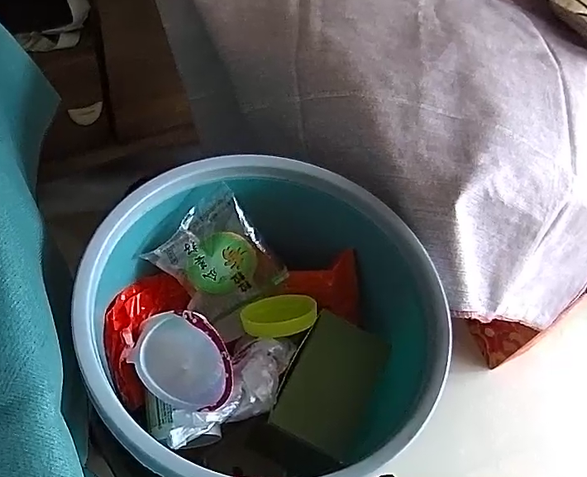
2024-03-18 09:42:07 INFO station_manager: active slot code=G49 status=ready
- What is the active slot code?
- G49
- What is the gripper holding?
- No gripper can be seen in the photo, and nothing appears to be held.
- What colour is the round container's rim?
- The rim is grey.
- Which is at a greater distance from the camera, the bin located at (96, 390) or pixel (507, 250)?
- pixel (507, 250)
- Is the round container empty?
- No, it is partly filled with wrappers and other rubbish.
